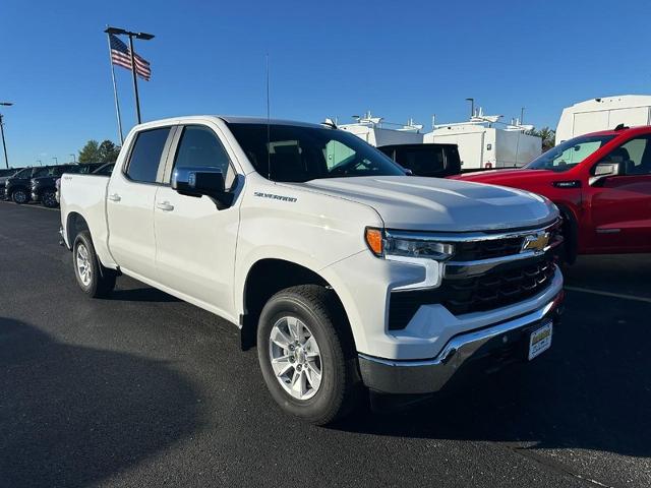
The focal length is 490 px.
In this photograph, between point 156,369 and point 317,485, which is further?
point 156,369

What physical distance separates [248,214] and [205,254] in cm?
59

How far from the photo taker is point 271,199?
301 cm

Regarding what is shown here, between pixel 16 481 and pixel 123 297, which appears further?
pixel 123 297

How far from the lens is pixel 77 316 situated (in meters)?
5.04

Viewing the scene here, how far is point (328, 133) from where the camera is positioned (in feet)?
14.2

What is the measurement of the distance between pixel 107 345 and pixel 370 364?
9.13ft

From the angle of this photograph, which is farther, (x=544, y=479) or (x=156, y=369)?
(x=156, y=369)

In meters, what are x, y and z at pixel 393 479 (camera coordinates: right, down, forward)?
(0.34, 1.17, 2.46)

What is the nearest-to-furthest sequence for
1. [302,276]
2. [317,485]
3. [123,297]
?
[317,485]
[302,276]
[123,297]

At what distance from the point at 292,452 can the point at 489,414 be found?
1.26 meters

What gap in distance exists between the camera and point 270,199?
9.89 feet

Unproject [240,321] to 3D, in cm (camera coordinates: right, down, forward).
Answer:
(-57, 52, 330)

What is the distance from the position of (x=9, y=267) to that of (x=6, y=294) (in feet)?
6.56

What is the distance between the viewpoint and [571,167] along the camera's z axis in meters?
6.20

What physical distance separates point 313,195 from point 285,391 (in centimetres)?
122

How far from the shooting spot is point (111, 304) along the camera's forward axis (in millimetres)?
5449

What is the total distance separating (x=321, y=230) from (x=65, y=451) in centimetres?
185

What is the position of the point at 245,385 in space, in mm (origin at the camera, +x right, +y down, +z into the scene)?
(-563, 1001, 3471)

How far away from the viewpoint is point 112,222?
483cm

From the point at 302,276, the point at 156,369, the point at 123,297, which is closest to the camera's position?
the point at 302,276

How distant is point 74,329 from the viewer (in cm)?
462

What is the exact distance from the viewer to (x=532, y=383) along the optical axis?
342cm
